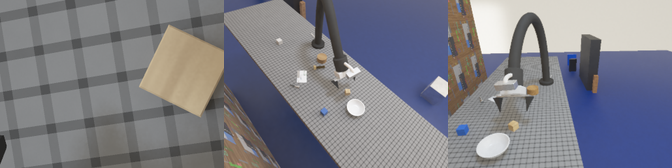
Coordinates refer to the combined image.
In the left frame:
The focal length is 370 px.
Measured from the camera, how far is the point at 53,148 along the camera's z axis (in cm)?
17.1

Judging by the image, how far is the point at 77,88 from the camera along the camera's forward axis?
169mm

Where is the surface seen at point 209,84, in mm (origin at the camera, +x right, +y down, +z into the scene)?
(36, 0, 132)

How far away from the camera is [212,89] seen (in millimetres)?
131

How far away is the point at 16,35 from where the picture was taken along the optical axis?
6.88 inches

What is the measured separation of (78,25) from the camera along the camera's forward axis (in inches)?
6.64

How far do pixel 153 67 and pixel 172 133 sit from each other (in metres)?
0.04

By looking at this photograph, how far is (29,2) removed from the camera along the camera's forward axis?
0.17 meters

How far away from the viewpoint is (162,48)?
5.32 inches

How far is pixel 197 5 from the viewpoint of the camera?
0.16 m

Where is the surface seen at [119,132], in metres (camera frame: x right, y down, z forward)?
(0.003, 0.022, 0.165)
